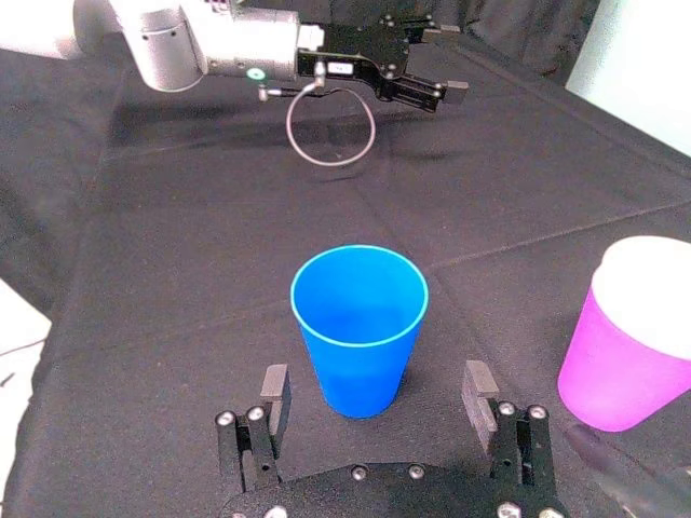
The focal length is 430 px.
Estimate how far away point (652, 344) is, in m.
0.171
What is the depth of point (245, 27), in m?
0.346
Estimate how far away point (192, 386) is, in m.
0.253
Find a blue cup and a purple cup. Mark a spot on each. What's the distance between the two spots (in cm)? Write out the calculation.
Blue cup: pixel (358, 329), depth ≈ 25.4 cm
Purple cup: pixel (625, 372), depth ≈ 19.0 cm
Gap in the image plane ≈ 11.9 cm
Depth gap = 25.4 − 19.0 = 6.4 cm
Total distance = √(gap in the image plane² + depth gap²) = √(11.9² + 6.4²) = 13.5 cm
